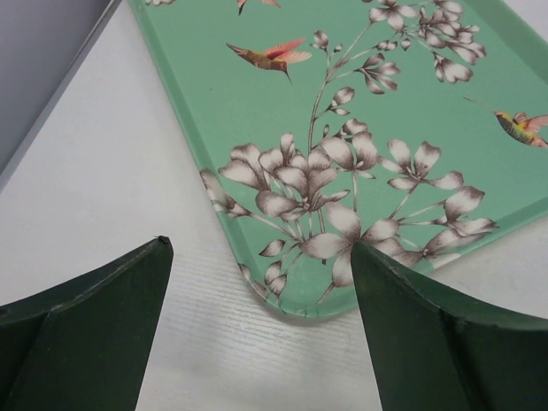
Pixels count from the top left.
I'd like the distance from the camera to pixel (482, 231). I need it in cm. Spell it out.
Twenty-three centimetres

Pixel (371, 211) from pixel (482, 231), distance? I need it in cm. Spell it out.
Eight centimetres

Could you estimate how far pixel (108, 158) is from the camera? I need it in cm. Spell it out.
Twenty-five centimetres

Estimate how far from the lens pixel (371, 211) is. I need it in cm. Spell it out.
Twenty-four centimetres

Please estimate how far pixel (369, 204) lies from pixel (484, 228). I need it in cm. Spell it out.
Eight centimetres

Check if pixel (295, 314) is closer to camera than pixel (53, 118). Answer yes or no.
Yes

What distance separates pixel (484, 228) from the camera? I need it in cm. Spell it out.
Twenty-three centimetres

